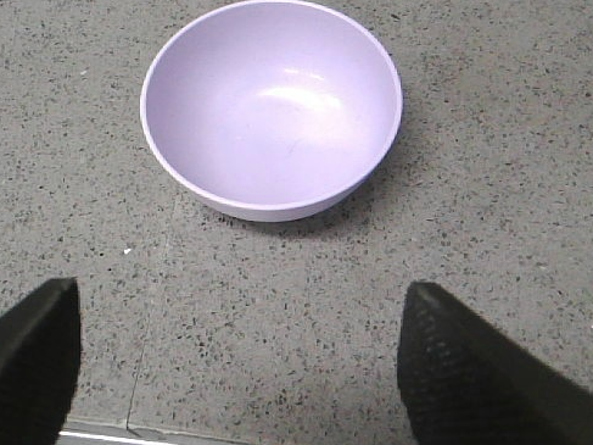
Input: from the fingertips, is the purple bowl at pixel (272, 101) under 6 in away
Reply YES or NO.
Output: NO
